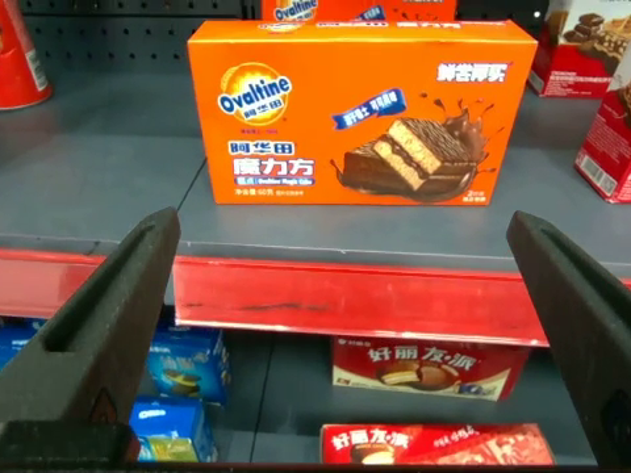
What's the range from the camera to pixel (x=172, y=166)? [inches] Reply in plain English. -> From the lens, pixel (x=172, y=166) is about 13.0 inches away.
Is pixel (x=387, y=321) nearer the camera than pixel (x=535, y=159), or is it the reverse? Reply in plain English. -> Of the two, pixel (x=387, y=321) and pixel (x=535, y=159), the one nearest the camera is pixel (x=387, y=321).
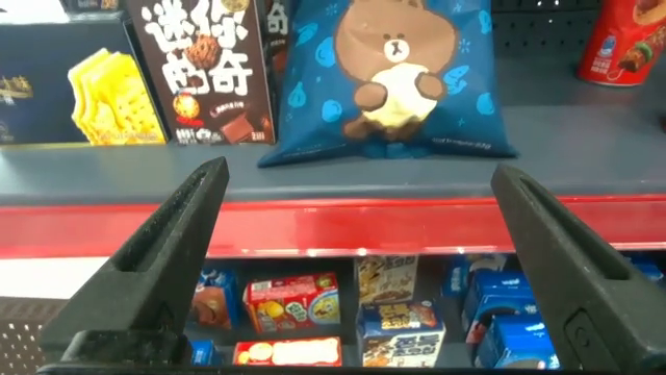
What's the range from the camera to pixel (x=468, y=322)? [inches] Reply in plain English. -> From the lens, pixel (x=468, y=322) is about 21.5 inches away.
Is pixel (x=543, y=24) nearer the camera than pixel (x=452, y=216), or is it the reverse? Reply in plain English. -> Of the two, pixel (x=543, y=24) and pixel (x=452, y=216), the one nearest the camera is pixel (x=452, y=216).
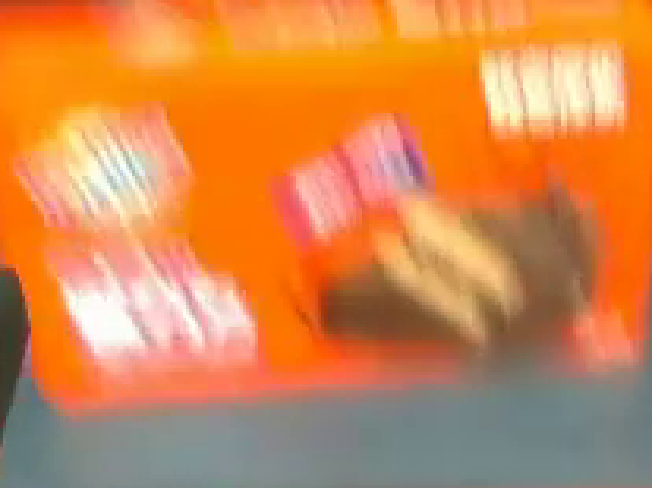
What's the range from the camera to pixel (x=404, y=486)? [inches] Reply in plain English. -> From the lens, pixel (x=404, y=486) is about 10.2 inches away.
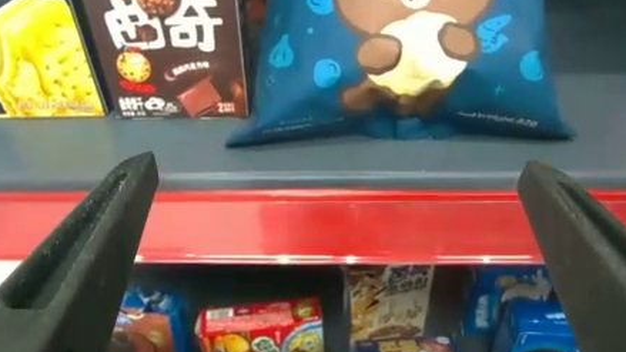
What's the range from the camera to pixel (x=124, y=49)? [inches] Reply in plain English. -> From the lens, pixel (x=124, y=49) is about 11.0 inches away.
